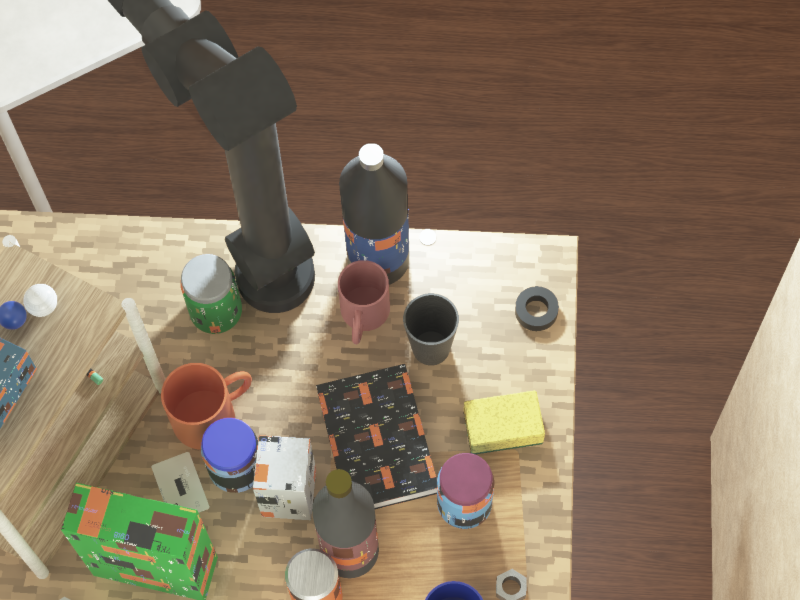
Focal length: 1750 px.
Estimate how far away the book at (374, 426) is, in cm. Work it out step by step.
Physical span ≈ 18.4 cm
Endpoints: (361, 374), (394, 504)
Span in pixels = √((394 - 361)² + (504 - 374)²) = 134 px
Distance from the camera = focal length · physical span / span in pixels = 1750 · 18.4 / 134 = 240.3 cm
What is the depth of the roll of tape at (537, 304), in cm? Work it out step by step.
Physical span ≈ 6.4 cm
Endpoints: (537, 286), (537, 330)
Span in pixels = 330 - 286 = 44 px
Distance from the camera = focal length · physical span / span in pixels = 1750 · 6.4 / 44 = 254.5 cm
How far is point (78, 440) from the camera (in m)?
2.211
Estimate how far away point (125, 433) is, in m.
2.361
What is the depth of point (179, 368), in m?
2.303
